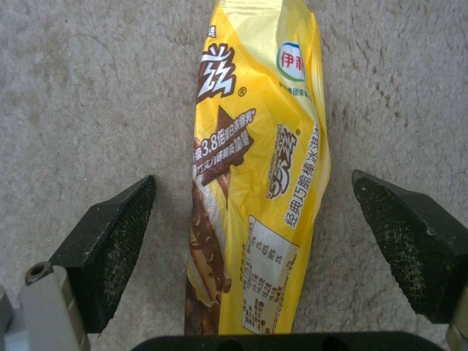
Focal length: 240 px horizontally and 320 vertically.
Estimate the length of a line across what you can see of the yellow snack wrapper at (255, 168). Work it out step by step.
Real size: about 6.8 cm
Edge pixels: (192, 165), (329, 172)
Apparent size = sqrt((329 - 192)^2 + (172 - 165)^2) = 137 px
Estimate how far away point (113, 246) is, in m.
0.085
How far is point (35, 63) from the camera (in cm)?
12.5
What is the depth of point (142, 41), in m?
0.131
